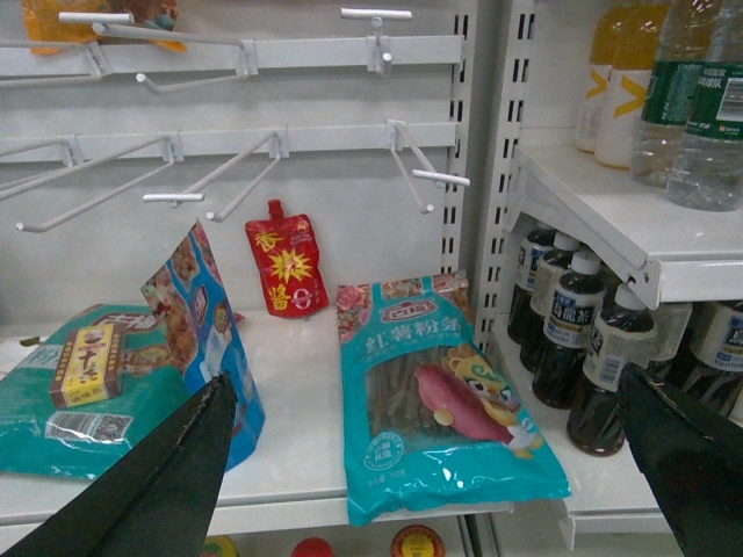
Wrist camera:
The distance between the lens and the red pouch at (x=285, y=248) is 26.5 in.
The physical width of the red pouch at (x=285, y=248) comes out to 3.6 in.
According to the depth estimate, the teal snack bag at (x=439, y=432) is 18.0 in from the camera.
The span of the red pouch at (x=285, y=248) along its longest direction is 7.0 in.
